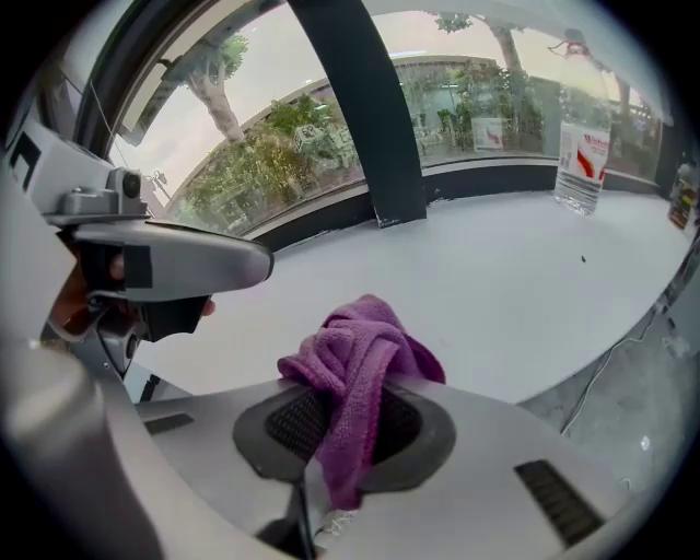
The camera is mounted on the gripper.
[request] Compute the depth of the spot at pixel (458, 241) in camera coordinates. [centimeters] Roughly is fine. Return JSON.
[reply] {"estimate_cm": 18}
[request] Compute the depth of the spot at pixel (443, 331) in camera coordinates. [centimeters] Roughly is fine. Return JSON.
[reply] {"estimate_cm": 12}
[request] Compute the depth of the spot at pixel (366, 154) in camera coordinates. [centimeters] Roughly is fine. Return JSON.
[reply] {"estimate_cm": 18}
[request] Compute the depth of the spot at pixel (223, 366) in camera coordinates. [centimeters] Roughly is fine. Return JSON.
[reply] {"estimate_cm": 19}
